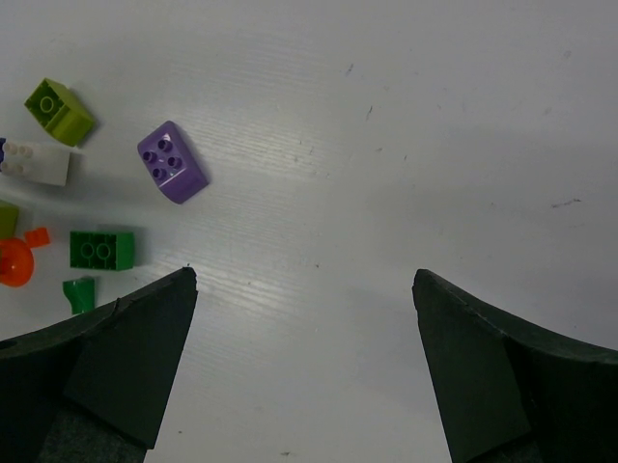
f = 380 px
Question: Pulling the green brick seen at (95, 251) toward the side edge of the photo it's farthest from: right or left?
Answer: right

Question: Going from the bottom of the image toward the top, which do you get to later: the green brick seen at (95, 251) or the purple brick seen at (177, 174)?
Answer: the purple brick

